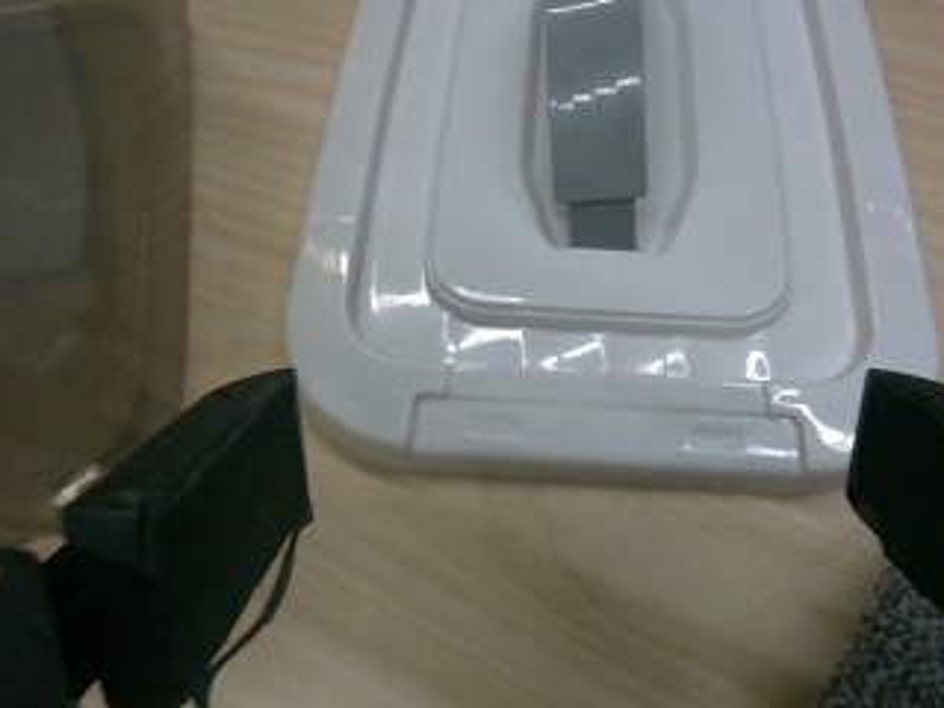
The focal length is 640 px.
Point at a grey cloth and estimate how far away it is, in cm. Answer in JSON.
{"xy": [910, 665], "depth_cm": 11.7}
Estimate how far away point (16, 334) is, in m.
0.178
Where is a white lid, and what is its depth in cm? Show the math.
Pixel: (659, 361)
Endpoints: (302, 244), (915, 244)
Span in the image = 915 - 302 = 613 px
True span ≈ 17.0 cm
Distance = focal length · true span / span in the image = 640 · 17.0 / 613 = 17.7 cm
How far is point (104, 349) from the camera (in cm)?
17.5
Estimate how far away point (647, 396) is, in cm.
15.9
